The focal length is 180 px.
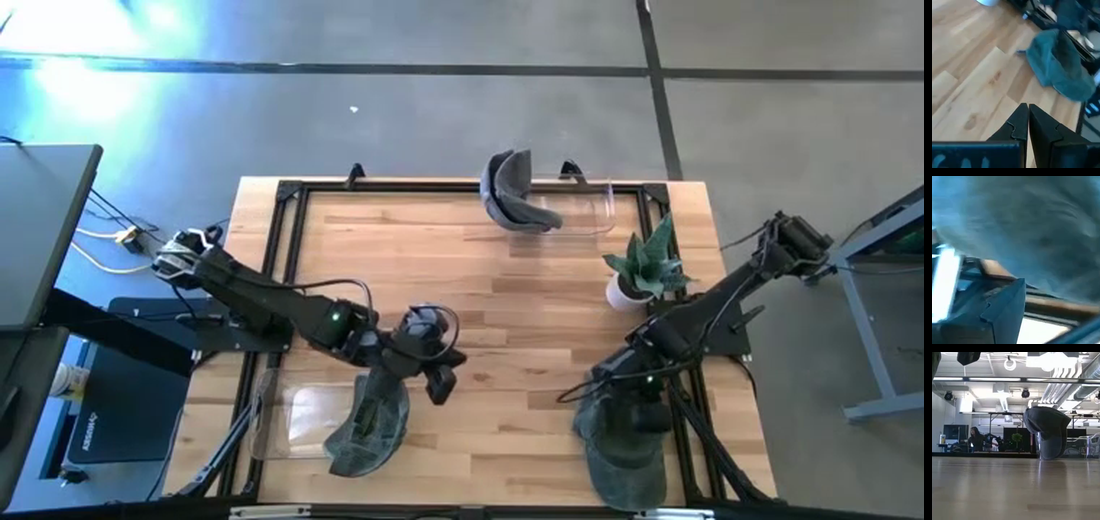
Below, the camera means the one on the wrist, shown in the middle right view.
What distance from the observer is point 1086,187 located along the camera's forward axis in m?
0.109

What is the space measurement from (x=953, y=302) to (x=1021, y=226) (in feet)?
0.537

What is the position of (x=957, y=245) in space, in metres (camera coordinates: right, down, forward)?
(-0.071, -0.019, 0.239)

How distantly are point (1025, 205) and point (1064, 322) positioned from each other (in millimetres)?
214

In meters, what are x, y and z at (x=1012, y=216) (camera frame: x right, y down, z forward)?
(-0.003, -0.039, 0.162)

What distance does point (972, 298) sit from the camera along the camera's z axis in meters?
0.282

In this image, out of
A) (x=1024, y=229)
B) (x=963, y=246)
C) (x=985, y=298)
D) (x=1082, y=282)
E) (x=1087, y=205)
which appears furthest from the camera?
(x=985, y=298)

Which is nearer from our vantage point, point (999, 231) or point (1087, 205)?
point (1087, 205)

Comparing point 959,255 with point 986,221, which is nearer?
point 986,221

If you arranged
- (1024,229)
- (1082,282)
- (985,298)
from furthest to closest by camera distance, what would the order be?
(985,298) > (1024,229) > (1082,282)

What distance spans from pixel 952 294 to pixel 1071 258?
0.187m

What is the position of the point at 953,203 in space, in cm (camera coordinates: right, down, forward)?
(-6.3, -5.9, 19.8)

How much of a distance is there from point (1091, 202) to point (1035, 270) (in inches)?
3.03

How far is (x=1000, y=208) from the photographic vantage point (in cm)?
16.6

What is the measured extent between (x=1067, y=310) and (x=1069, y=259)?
0.155m

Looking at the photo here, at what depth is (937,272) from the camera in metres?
0.258

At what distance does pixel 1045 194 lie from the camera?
0.134 metres

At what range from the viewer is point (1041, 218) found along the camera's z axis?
0.145 metres

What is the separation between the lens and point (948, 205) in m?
0.204

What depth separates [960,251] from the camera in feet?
0.821

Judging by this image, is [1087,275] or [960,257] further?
[960,257]

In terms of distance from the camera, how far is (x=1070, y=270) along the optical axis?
140 mm

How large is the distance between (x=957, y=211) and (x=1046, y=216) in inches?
4.08
